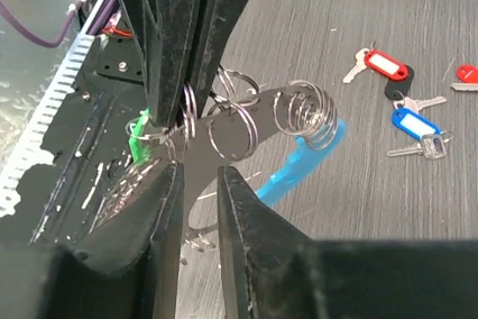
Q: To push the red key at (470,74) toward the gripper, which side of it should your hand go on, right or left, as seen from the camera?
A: Right.
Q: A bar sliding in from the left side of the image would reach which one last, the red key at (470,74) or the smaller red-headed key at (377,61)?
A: The red key.
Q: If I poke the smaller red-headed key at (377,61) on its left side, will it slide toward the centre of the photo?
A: No.
